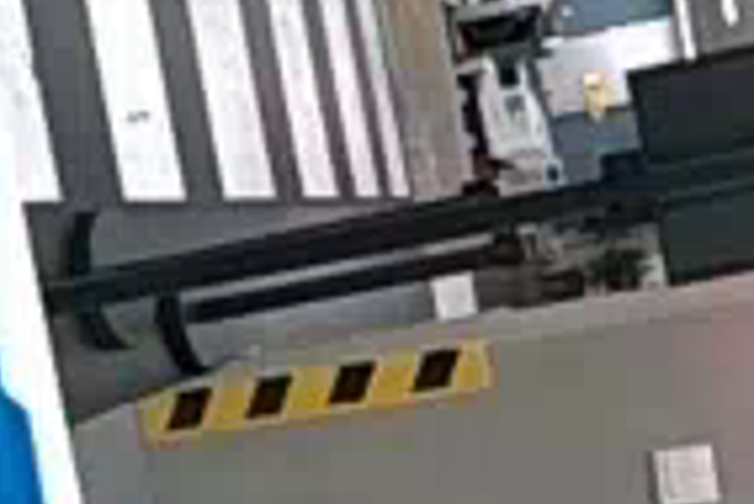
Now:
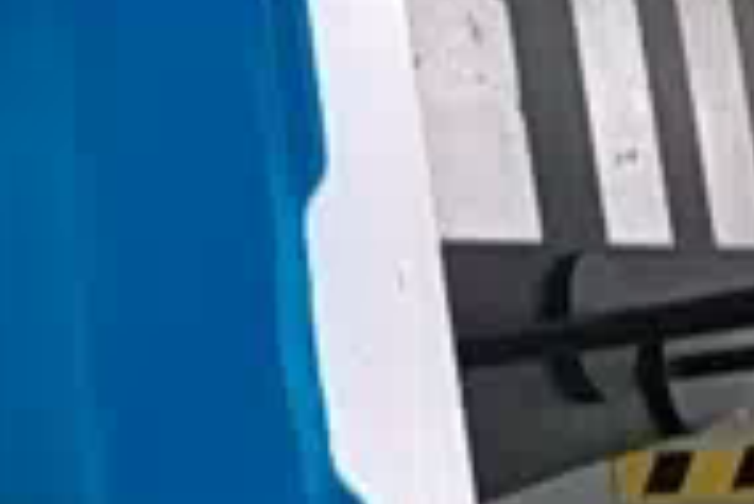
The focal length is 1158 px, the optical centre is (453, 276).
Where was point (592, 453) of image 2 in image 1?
[117, 397]
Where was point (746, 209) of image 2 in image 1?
[251, 163]
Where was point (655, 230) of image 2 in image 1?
[167, 186]
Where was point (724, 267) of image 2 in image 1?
[234, 218]
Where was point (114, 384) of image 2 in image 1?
out of view
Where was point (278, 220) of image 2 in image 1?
out of view
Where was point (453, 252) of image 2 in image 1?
out of view
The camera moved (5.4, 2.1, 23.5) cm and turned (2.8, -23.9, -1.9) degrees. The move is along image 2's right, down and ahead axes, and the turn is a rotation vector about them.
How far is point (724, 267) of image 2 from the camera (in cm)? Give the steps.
Same point in image 1: (234, 218)
Lens distortion: small
With the camera's turn undone = (234, 218) rotated by (-2.8, 23.9, 1.9) degrees = (726, 276)
Shift in y = 276 - 267 = 9 px, too small to triangulate
Estimated depth: about 325.3 cm
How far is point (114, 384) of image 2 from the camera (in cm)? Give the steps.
Same point in image 1: out of view, so can't triangulate
Estimated depth: about 31.8 cm
